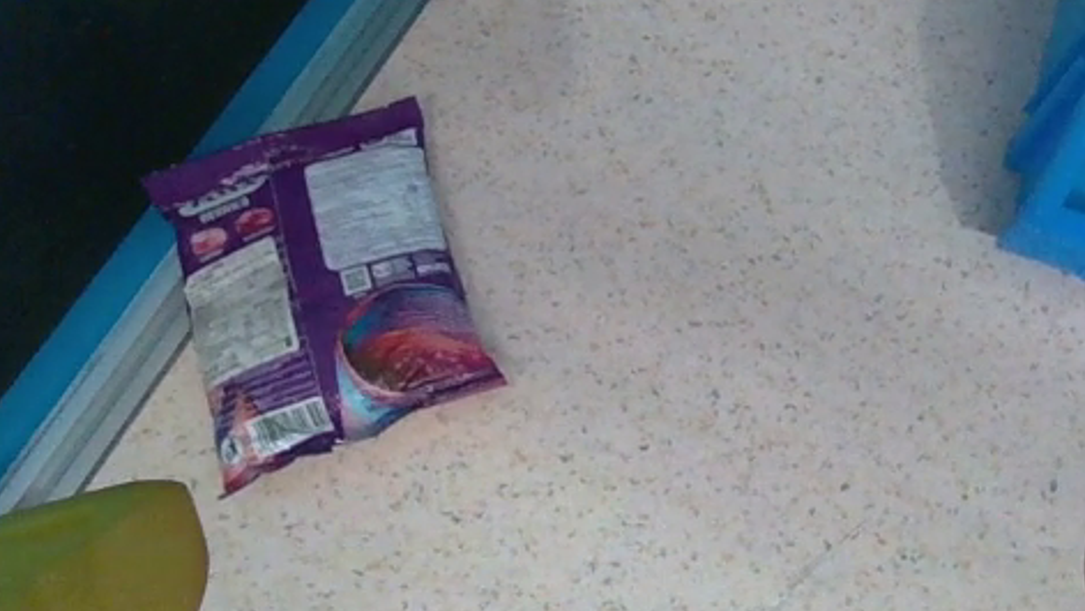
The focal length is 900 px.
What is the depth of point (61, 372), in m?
0.42
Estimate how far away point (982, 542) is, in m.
0.39
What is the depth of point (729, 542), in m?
0.39
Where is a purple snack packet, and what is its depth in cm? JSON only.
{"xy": [323, 291], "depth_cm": 40.5}
